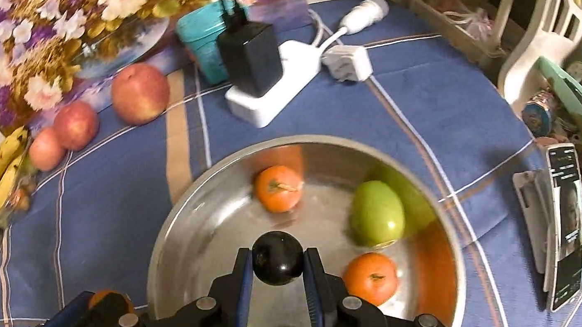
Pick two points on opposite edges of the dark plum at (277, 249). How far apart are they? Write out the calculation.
Real span ≈ 2.6 cm
Edges: (277, 230), (277, 285)
Span in pixels = 285 - 230 = 55 px
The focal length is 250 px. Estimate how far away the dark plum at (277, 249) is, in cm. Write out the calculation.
Distance from the camera = focal length · real span / span in pixels = 250 · 2.6 / 55 = 11.8 cm
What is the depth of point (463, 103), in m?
0.232
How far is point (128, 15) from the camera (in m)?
0.240
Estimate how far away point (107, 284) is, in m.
0.208
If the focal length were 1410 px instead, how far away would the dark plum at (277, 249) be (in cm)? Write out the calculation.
Distance from the camera = focal length · real span / span in pixels = 1410 · 2.6 / 55 = 66.7 cm
